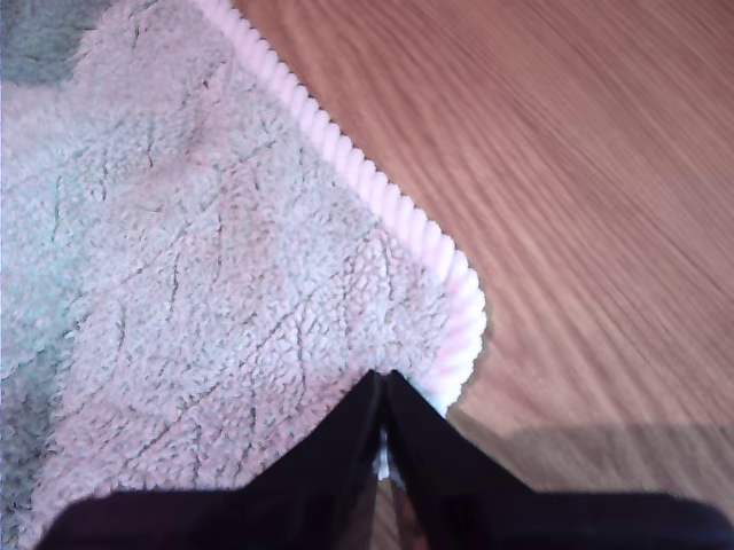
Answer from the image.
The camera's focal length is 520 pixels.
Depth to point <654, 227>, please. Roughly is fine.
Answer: 14 cm
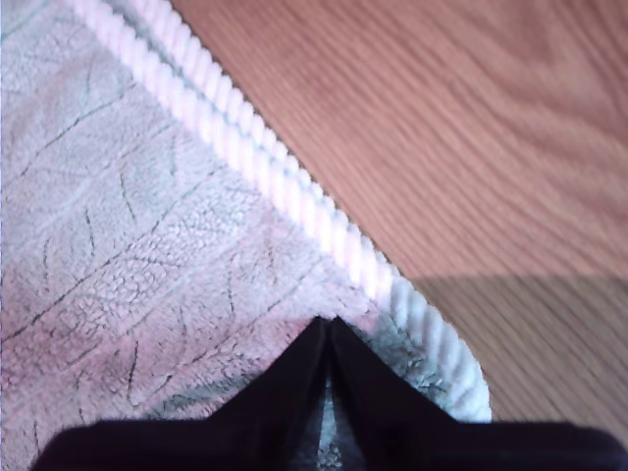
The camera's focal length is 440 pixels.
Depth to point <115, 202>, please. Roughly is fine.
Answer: 14 cm
